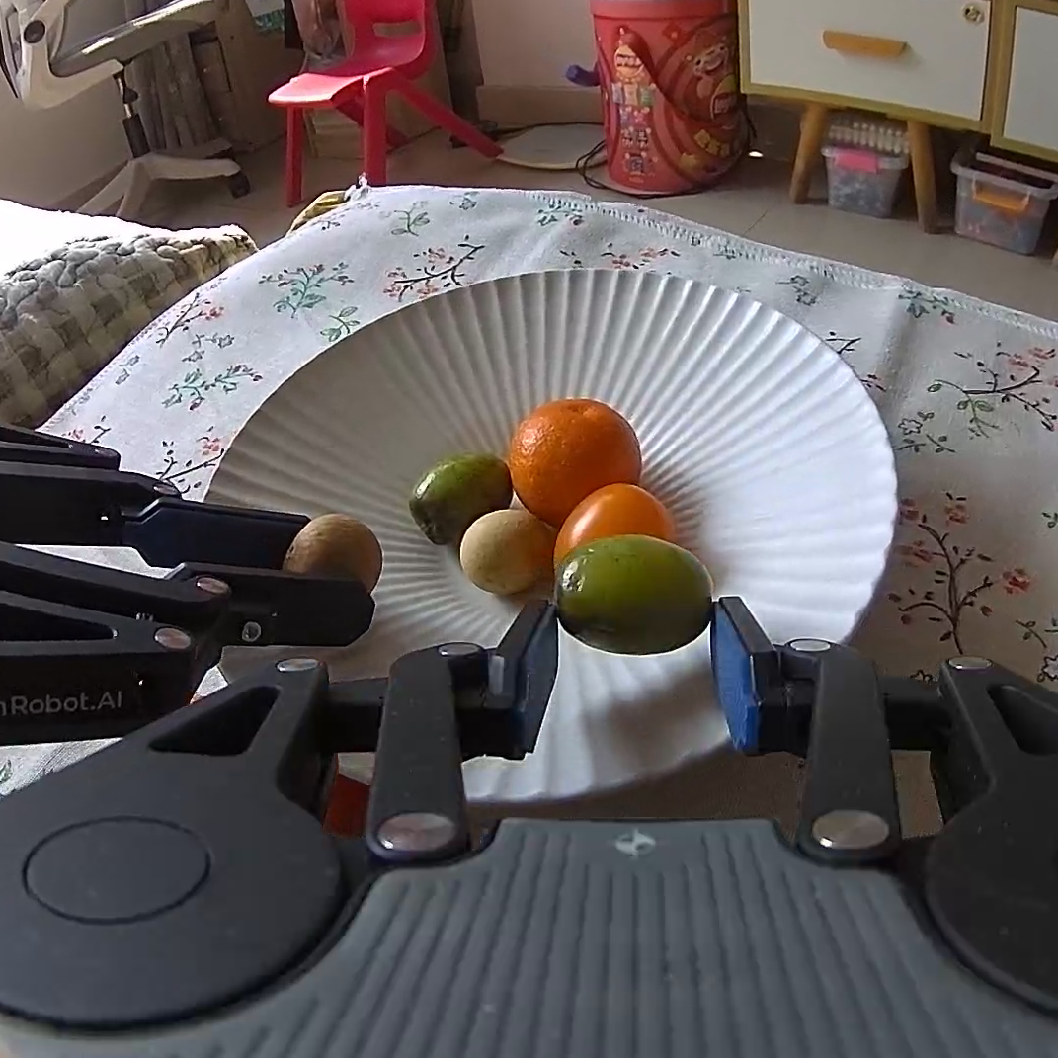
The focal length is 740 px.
Input: Would the small orange fruit at <569, 448> lead if the green fruit at <635, 596> and the small orange fruit at <569, 448> got reeled in toward the camera together?
Output: No
Input: Which wording, farther from or closer to, turns 'the green fruit at <635, 596> is ___ the lens than the small orange fruit at <569, 448>' into an incorrect statement?
Output: Farther from
